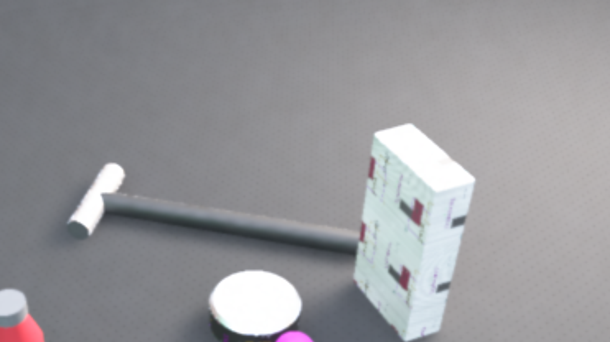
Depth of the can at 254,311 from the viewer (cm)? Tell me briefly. Roughly 80.7cm from the viewpoint.
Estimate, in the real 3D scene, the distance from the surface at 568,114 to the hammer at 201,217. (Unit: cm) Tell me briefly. I get 51.1cm.
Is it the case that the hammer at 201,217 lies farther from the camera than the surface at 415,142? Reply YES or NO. YES
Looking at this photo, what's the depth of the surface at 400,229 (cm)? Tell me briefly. About 80.1cm.
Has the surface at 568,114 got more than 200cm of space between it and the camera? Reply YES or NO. NO
